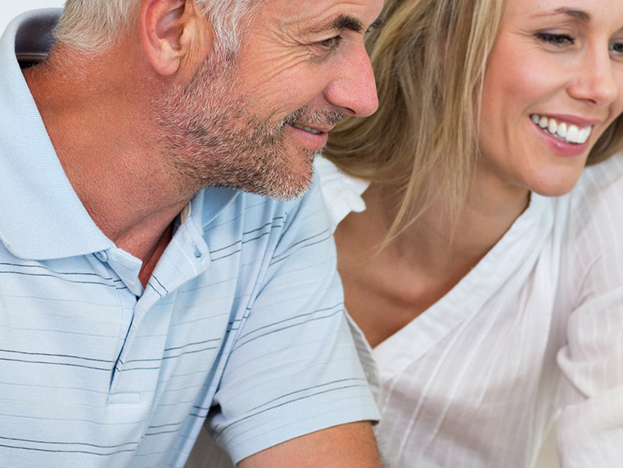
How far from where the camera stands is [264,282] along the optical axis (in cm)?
141

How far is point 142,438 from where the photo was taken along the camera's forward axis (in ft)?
4.35

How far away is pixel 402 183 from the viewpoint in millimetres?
1700

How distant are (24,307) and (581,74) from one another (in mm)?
660

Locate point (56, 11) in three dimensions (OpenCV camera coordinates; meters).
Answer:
(-0.23, -0.20, 1.42)

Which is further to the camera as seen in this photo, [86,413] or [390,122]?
[390,122]

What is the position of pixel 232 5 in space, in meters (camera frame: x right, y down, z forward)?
(-0.06, -0.18, 1.23)

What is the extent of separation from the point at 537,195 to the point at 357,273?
0.74 ft

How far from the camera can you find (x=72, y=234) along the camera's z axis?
4.06ft

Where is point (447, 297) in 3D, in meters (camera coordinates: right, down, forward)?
(0.15, 0.07, 1.67)

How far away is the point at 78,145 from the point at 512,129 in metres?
0.52

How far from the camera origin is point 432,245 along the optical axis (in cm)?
173

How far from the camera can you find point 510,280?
5.48ft

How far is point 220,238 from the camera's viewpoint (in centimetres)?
137

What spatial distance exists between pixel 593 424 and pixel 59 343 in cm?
59

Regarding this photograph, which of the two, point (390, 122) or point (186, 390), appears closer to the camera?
point (186, 390)

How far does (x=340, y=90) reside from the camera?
127 cm

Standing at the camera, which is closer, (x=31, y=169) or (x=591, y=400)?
(x=31, y=169)

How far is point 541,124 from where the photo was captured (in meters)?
1.61

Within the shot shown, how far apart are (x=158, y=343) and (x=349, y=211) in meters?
0.39

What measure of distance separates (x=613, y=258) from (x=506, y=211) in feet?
0.47
